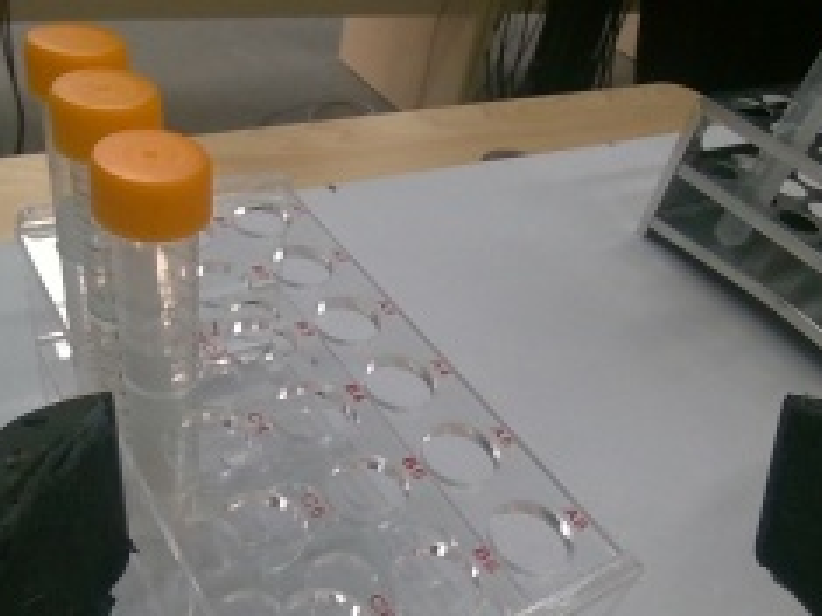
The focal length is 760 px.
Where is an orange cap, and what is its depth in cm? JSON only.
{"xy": [148, 166], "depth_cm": 12.8}
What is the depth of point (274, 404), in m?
0.166
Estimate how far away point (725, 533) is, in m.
0.256
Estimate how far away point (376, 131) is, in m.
0.473
